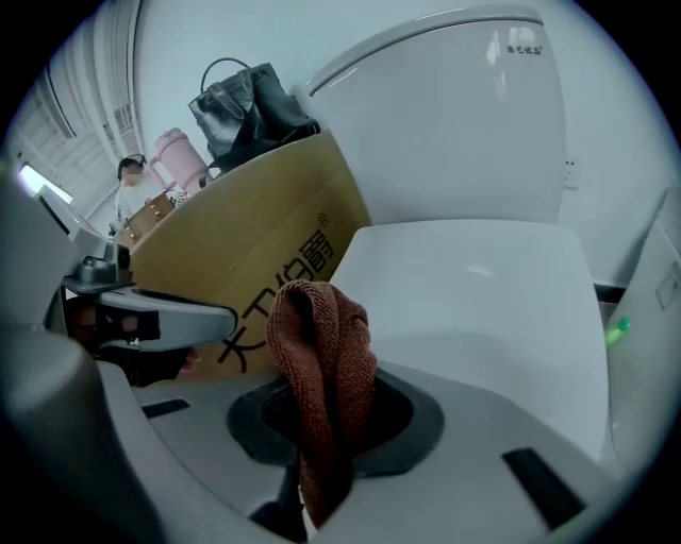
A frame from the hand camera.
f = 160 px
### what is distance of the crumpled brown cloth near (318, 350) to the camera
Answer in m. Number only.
0.079

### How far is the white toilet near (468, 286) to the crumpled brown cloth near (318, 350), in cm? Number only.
16.7

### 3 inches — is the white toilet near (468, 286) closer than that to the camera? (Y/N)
N.

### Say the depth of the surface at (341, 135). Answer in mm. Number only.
220

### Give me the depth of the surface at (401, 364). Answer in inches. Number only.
5.5

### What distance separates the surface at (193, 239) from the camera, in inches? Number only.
7.2

